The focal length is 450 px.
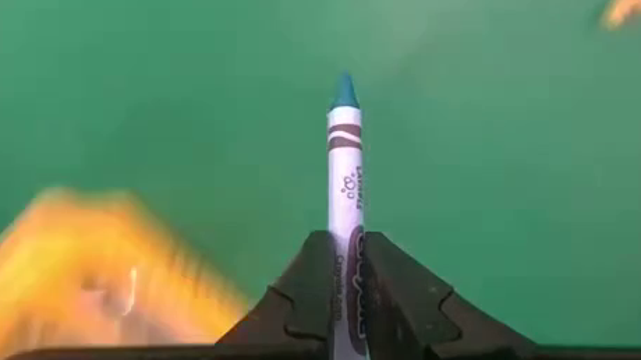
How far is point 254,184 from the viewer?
0.201 meters

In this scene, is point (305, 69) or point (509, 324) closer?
point (305, 69)

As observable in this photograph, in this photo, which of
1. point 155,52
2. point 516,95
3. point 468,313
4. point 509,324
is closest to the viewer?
point 468,313

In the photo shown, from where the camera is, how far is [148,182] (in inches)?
7.67

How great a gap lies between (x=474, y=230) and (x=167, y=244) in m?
0.144

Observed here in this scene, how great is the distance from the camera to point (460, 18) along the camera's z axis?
0.630 feet

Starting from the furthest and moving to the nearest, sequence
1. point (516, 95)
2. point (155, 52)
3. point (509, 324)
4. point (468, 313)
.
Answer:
1. point (509, 324)
2. point (516, 95)
3. point (155, 52)
4. point (468, 313)

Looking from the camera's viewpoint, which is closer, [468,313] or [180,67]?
[468,313]

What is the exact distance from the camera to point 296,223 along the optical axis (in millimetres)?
207

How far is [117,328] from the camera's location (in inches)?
7.92

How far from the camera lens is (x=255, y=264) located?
210 mm

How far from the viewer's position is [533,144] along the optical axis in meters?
0.210

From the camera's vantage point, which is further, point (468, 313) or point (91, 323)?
point (91, 323)

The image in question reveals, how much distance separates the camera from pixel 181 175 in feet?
0.642

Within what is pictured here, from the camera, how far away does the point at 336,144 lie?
0.104 meters

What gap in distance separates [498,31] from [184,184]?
0.151 metres

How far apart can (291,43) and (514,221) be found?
0.439 feet

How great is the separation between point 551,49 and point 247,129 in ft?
0.452

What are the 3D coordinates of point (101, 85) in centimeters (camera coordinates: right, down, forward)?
(-9.1, -3.9, 18.2)

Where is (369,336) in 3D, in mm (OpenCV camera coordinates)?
(9, 30, 87)

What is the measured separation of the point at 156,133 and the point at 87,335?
0.316 feet

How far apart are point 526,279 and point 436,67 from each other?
116 mm

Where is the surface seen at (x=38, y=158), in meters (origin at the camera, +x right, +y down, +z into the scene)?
(-0.120, -0.009, 0.187)
